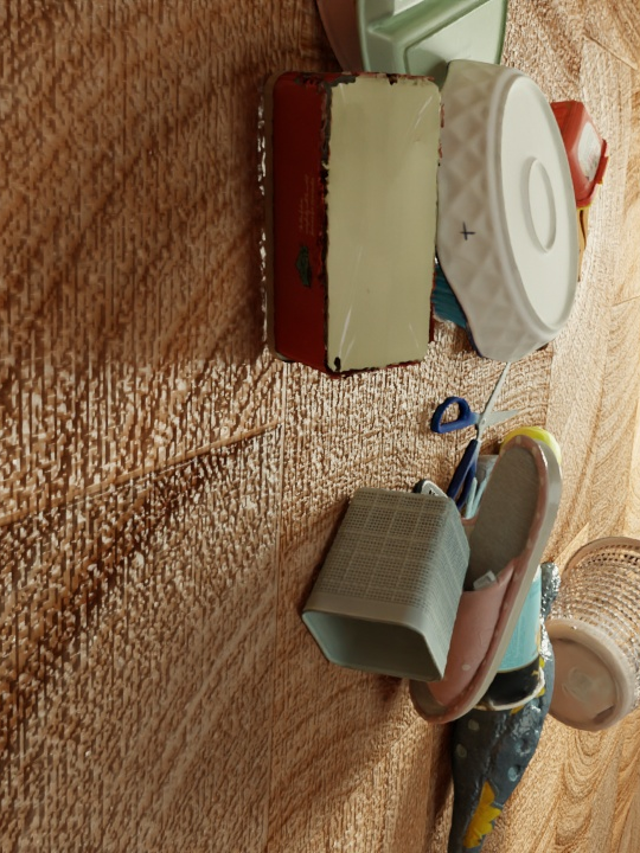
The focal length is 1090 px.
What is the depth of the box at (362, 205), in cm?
62.4
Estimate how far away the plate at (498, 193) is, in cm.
73.5
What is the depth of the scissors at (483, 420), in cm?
100.1
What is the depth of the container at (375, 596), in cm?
78.4
